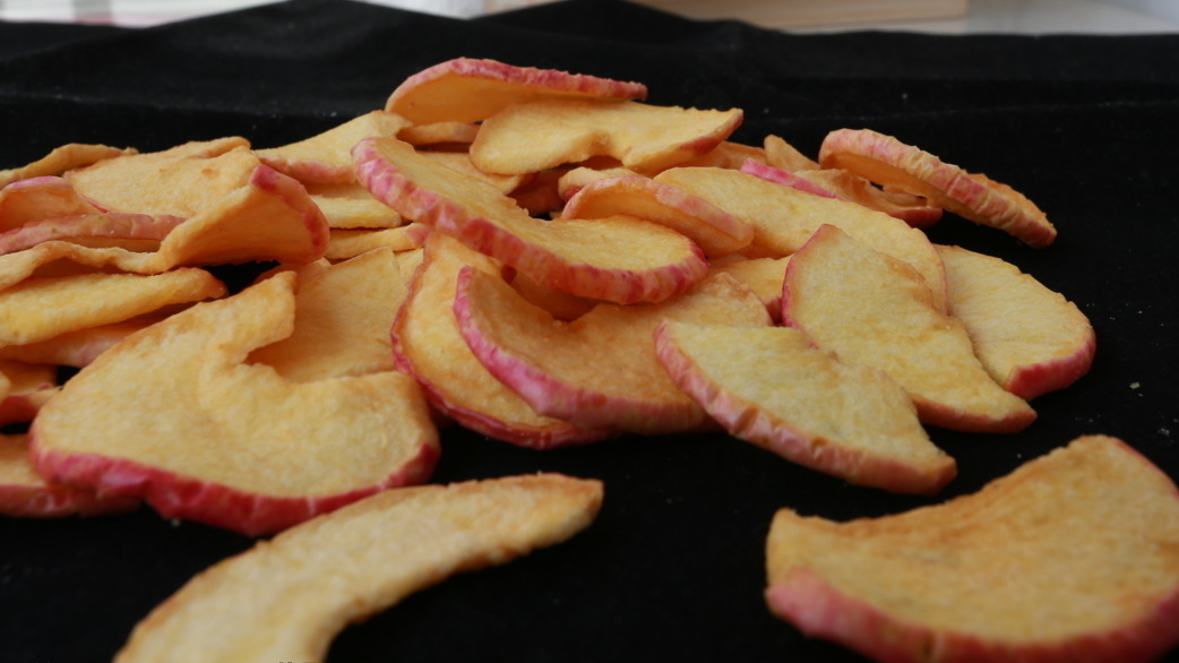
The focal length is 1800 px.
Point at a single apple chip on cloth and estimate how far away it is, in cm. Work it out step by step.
Location: (230, 422)
Endpoints: (39, 414), (437, 439)
Apparent span = √((437 − 39)² + (439 − 414)²) = 399 px
Actual span ≈ 5.5 cm
Distance from the camera = focal length × actual span / apparent span = 1800 × 5.5 / 399 = 24.8 cm
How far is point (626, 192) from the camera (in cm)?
29.2
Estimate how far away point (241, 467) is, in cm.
23.9
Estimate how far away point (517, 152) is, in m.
0.322
